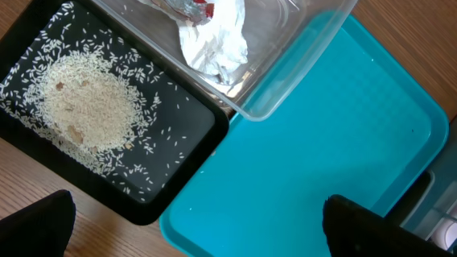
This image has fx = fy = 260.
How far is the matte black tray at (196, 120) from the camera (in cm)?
32.9
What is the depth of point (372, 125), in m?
0.405
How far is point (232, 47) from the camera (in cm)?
32.8
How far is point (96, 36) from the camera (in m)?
0.331
